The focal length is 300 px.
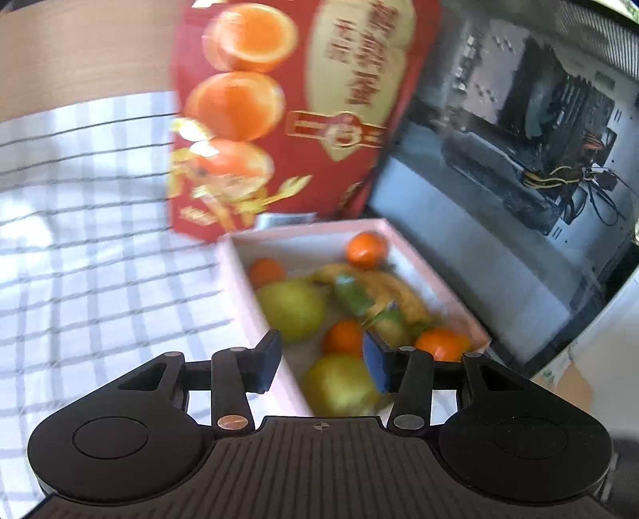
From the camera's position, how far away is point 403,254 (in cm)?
33.8

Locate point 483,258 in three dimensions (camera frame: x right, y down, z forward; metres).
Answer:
(0.184, -0.005, 0.298)

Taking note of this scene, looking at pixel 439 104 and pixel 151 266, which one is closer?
pixel 151 266

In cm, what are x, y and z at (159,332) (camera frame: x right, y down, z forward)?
(-14.7, 6.4, 24.1)

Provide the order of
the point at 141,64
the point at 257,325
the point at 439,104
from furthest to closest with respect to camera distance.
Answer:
1. the point at 439,104
2. the point at 141,64
3. the point at 257,325

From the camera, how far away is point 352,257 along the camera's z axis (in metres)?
0.34

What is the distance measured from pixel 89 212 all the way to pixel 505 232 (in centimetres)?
47.9

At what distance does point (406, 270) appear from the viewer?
0.34 metres

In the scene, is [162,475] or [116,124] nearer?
[162,475]

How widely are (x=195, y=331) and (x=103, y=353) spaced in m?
0.09

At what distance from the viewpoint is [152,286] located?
275 mm

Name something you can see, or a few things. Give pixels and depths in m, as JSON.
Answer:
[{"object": "tangerine", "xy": [344, 337], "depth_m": 0.236}, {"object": "banana", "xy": [391, 292], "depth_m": 0.314}, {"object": "pear", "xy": [340, 385], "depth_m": 0.191}, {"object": "pink box", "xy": [236, 264], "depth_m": 0.240}]

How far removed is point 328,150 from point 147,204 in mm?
221

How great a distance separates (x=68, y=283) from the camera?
0.24 meters

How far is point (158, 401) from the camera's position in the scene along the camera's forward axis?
6.2 centimetres

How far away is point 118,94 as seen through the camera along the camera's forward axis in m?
0.24

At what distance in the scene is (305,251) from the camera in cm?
32.7

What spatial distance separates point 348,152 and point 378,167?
11.4 cm
